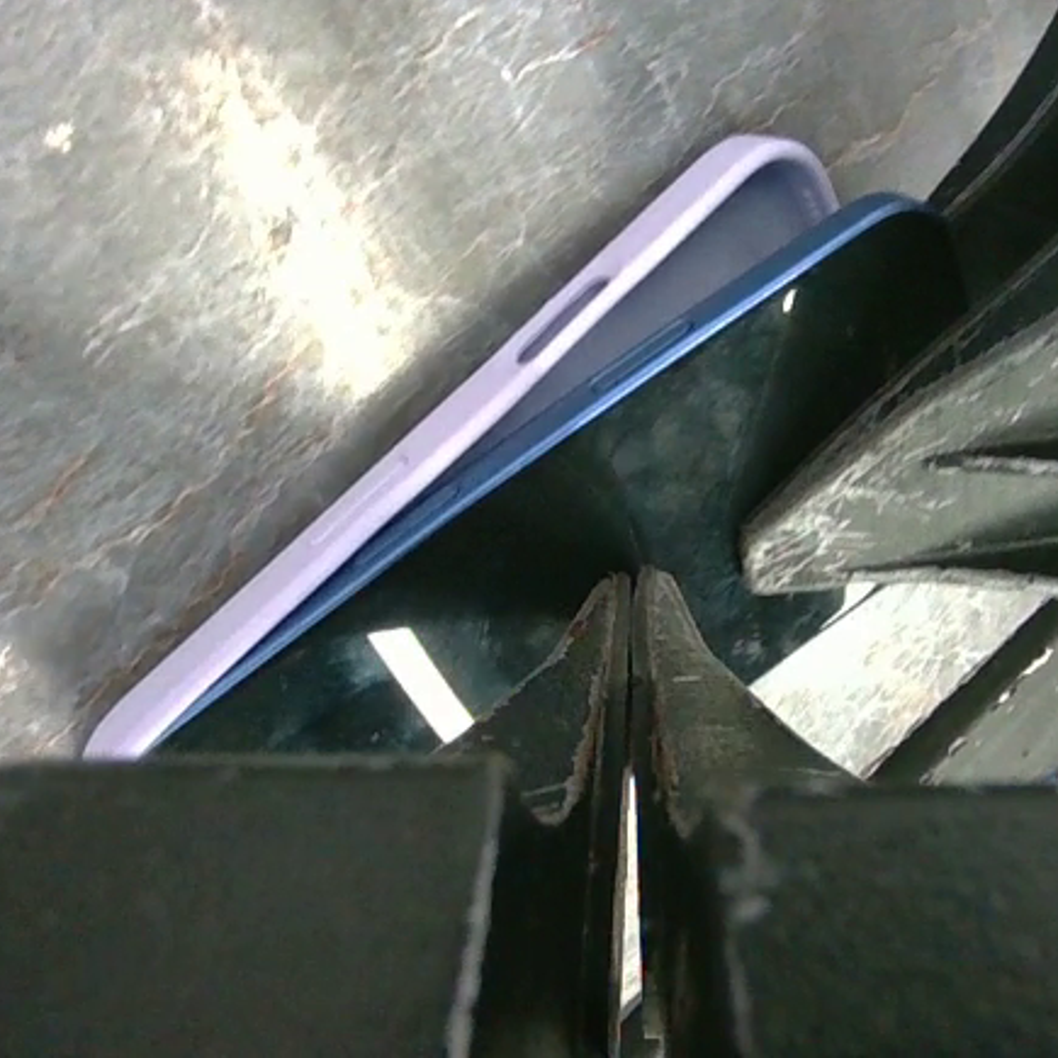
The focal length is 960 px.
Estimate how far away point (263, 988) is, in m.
0.031
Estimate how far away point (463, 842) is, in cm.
3.5
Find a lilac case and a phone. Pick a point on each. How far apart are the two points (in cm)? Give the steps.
Lilac case: pixel (570, 339), depth ≈ 15.0 cm
Phone: pixel (640, 473), depth ≈ 14.5 cm
Gap across the image ≈ 2.4 cm
Depth gap = 15.0 - 14.5 = 0.5 cm
Straight-line distance = sqrt(gap across the image^2 + depth gap^2) = sqrt(2.4^2 + 0.5^2) = 2.5 cm
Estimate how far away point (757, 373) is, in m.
0.146
